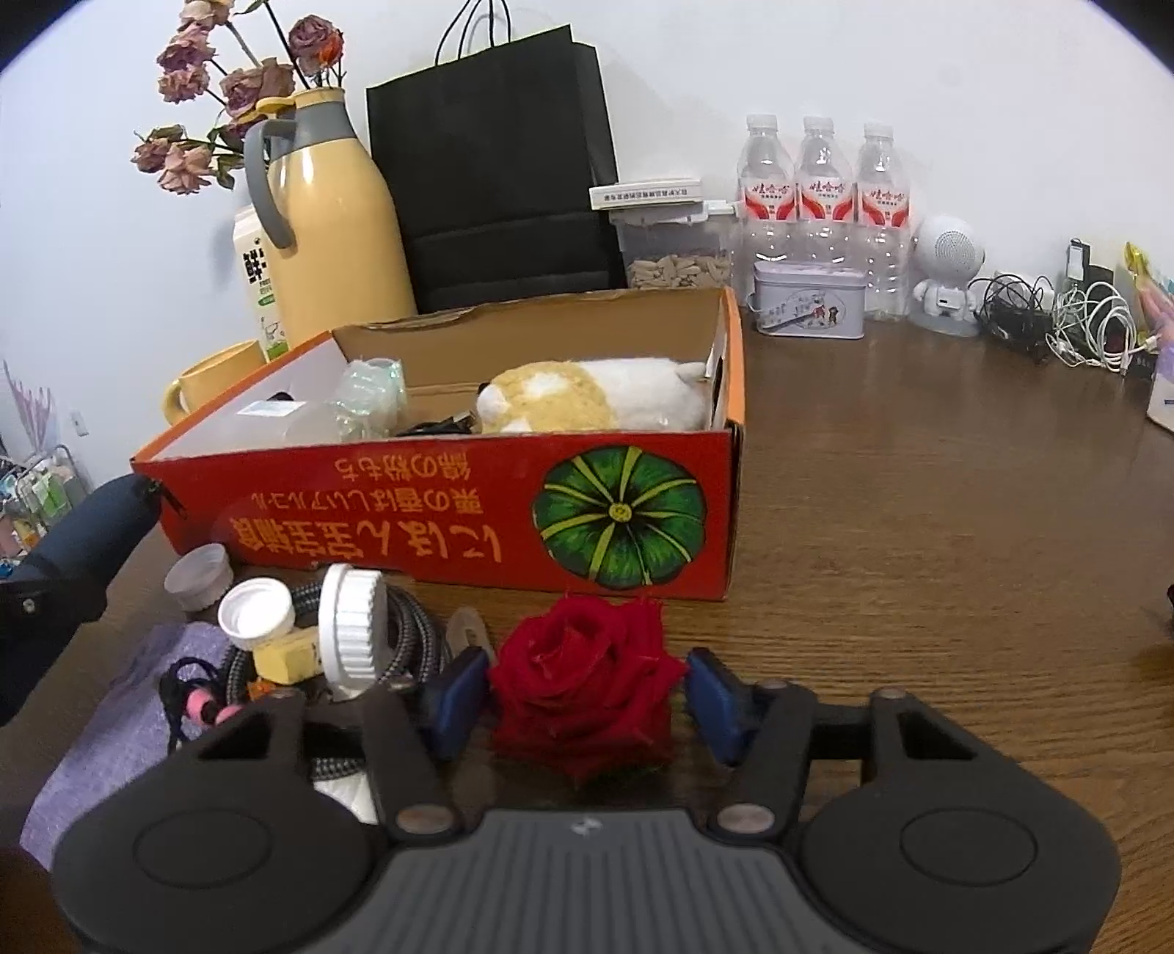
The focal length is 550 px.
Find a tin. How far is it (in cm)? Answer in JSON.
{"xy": [808, 301], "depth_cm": 43.8}
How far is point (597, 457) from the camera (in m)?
0.17
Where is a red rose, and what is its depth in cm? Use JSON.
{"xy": [588, 676], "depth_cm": 12.3}
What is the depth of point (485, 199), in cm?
47.6
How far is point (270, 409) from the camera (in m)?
0.26
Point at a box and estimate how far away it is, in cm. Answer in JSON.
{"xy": [456, 507], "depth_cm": 19.5}
